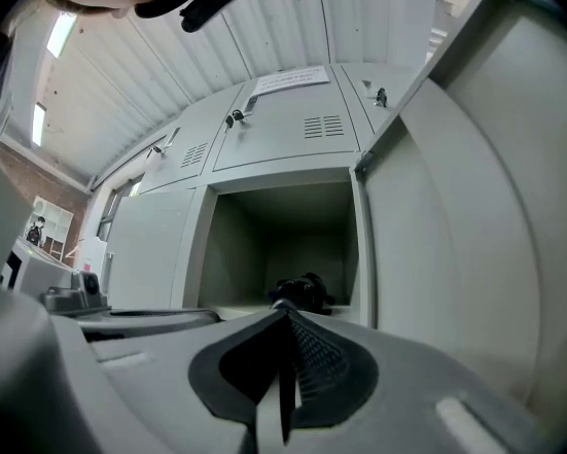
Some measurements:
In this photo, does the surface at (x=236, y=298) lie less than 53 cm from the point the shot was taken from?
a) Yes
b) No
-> a)
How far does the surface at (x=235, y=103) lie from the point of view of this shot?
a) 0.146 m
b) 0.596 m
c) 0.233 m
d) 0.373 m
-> d)
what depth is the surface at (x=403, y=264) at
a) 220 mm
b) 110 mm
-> b)
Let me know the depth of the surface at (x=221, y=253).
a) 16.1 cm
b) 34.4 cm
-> b)
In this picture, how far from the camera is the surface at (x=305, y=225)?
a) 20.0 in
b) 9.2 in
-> a)
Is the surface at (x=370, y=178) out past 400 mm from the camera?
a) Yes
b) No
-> b)
